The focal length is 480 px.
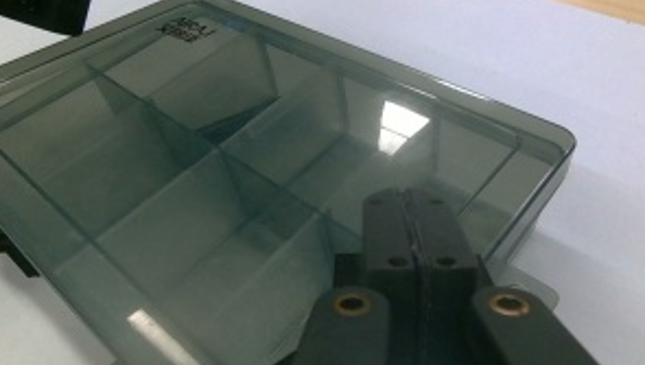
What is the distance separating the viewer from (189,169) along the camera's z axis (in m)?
0.165

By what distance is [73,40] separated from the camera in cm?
22.7

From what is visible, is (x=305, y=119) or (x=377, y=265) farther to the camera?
(x=305, y=119)

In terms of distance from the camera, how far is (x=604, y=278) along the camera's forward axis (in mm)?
156

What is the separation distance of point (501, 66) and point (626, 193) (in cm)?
9.5

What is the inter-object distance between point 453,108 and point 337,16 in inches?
6.26

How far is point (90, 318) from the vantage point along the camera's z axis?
12.7 cm

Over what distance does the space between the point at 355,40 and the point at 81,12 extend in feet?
0.458

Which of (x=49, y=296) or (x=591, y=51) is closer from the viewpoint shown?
(x=49, y=296)

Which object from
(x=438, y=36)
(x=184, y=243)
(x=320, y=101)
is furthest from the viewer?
(x=438, y=36)

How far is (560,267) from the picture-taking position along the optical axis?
0.162 m

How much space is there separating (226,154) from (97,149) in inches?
2.01

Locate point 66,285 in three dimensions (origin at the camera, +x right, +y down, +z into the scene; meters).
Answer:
(-0.070, 0.028, 0.135)

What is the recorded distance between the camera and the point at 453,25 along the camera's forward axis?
0.898 feet

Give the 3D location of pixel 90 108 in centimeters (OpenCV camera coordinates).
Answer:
(-9.1, -2.9, 19.6)

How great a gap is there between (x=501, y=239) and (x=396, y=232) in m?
0.033

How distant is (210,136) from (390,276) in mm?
114

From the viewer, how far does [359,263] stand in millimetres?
86

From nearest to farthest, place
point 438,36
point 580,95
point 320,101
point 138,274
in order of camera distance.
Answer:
point 138,274 → point 320,101 → point 580,95 → point 438,36

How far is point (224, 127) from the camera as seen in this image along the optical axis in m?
0.177

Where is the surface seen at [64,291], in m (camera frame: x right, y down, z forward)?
(-0.070, 0.030, 0.134)

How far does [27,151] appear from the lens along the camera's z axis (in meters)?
0.181
